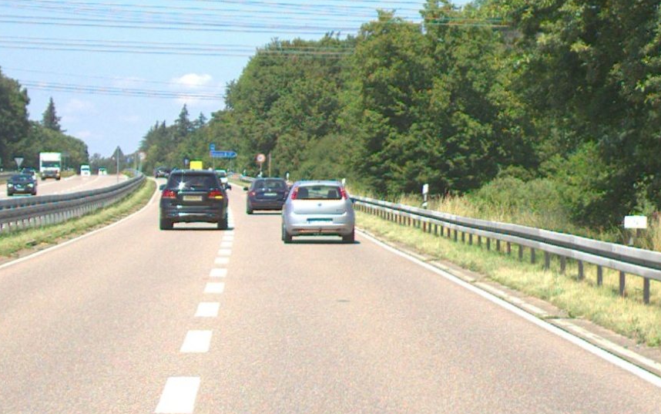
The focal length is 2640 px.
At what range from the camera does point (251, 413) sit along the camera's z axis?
56.8 feet

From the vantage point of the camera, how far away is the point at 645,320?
2731 centimetres

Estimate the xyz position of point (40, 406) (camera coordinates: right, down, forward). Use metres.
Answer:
(-1.95, 1.33, 17.75)

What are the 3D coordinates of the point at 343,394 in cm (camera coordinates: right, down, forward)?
(10, 133, 1880)

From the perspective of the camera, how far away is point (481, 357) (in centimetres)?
2266

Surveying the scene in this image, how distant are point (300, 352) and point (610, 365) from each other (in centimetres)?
313

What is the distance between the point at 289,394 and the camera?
1878cm

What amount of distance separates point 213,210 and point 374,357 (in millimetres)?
52089

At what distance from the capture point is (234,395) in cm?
1874

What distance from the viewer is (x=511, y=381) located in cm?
2006

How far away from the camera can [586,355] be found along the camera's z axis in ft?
75.9

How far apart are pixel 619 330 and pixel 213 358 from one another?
18.7ft

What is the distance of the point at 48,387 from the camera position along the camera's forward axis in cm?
1937

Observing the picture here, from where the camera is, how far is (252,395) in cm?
1875

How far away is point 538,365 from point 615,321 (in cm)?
656

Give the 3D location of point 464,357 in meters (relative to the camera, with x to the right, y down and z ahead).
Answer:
(1.15, 1.28, 22.66)
